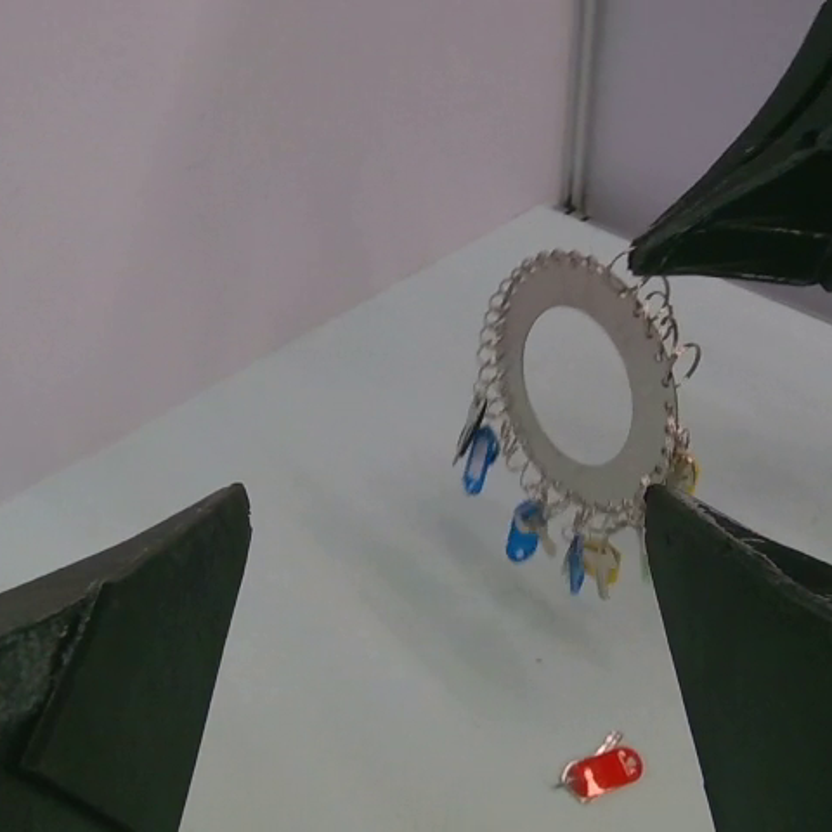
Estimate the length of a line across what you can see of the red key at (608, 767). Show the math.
Physical span ≈ 4.9 cm
Edge pixels: (573, 792), (634, 750)
Span in the image = sqrt((634 - 573)^2 + (792 - 750)^2) = 74 px
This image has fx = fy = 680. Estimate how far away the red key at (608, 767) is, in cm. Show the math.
Depth = focal length * physical span / span in the image = 680 * 4.9 / 74 = 45.0 cm
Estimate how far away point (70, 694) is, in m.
0.080
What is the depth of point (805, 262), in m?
0.290
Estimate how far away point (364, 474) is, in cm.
63.0
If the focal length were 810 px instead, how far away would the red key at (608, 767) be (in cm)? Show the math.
Depth = focal length * physical span / span in the image = 810 * 4.9 / 74 = 53.6 cm
